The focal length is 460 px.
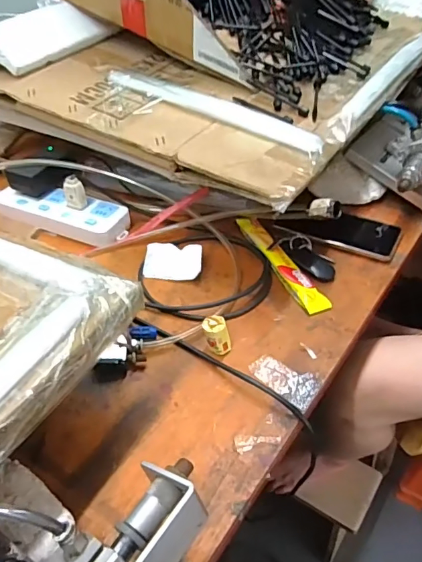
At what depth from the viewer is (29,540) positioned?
12.92 inches

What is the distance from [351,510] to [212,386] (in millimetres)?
608

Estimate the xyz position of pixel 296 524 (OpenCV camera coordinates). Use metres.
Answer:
(0.196, 0.560, 0.997)

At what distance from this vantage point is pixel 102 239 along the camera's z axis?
0.64 meters

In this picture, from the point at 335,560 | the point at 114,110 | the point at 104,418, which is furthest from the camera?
the point at 335,560

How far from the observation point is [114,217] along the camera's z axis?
2.187ft

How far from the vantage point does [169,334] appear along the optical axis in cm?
52.4

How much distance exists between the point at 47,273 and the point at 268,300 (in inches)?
10.97

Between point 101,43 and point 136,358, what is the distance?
21.98 inches

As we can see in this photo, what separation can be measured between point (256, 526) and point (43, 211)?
78.3 cm

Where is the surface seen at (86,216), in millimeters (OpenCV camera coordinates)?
(-177, -87, 663)

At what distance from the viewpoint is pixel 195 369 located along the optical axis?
1.604 feet

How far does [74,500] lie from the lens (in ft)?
1.25

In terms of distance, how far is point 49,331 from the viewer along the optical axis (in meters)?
0.34

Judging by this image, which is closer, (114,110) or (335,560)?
(114,110)

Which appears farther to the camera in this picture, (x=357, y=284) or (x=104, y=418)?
(x=357, y=284)

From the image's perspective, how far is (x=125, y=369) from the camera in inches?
19.19

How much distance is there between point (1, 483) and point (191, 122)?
0.48m

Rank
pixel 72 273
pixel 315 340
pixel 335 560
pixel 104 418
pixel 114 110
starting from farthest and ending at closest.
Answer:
pixel 335 560
pixel 114 110
pixel 315 340
pixel 104 418
pixel 72 273

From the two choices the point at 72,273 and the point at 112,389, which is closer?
the point at 72,273

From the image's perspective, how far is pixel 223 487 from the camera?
1.281ft

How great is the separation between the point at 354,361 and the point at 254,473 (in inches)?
10.42

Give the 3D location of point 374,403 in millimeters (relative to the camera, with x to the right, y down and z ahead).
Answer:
(220, 168, 611)
